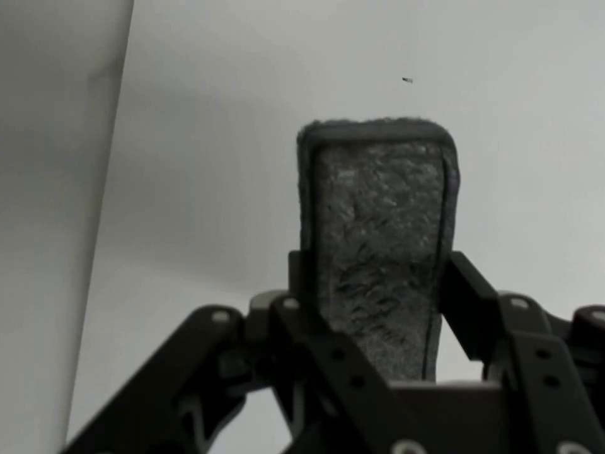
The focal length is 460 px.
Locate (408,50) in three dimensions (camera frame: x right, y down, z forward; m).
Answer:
(0.065, -0.109, 0.287)

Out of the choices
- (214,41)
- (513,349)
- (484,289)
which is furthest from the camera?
(214,41)

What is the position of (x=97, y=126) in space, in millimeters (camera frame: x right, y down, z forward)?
(-191, -93, 425)

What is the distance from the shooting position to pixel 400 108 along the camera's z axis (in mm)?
291

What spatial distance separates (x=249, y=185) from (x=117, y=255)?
0.152 metres

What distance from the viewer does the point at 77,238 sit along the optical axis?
0.447 metres

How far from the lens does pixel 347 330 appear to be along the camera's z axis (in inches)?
6.21

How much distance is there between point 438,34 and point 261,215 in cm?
16.6

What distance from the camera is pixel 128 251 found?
404 millimetres

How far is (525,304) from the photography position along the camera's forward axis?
0.412 ft

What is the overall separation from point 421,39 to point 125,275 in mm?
304

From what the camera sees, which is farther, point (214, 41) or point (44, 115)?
point (44, 115)

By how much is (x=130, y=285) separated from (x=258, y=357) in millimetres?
320

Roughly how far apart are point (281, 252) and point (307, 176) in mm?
197

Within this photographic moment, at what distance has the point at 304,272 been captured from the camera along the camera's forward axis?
0.478ft

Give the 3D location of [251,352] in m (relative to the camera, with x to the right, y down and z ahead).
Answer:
(-0.013, 0.031, 0.115)

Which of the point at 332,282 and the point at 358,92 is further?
the point at 358,92

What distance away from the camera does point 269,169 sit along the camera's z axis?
0.336 metres

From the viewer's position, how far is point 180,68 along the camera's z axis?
14.47 inches

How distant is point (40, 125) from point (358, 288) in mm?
442

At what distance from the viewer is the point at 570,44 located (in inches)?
9.87

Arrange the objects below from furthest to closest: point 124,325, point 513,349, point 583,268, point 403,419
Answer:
1. point 124,325
2. point 583,268
3. point 513,349
4. point 403,419

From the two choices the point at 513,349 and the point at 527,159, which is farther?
the point at 527,159
